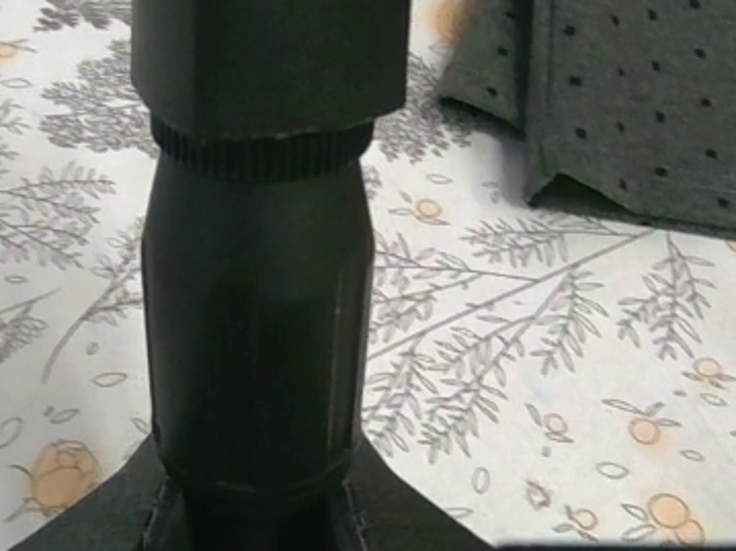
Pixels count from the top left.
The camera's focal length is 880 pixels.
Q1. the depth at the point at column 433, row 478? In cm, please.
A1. I'd say 24.2 centimeters.

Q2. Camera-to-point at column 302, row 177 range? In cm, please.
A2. Roughly 7.6 centimeters from the viewpoint.

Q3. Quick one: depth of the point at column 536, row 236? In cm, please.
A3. It's about 29.9 centimeters away.

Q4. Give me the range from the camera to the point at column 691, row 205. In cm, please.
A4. Estimated at 30.8 centimeters.

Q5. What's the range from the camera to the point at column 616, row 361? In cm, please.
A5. About 27.6 centimeters from the camera.

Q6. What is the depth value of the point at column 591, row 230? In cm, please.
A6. The camera is 30.5 centimeters from the point at column 591, row 230.

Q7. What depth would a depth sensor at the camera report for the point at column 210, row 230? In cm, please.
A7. 7.9 centimeters.

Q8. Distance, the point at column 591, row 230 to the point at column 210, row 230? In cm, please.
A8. ~24.3 centimeters

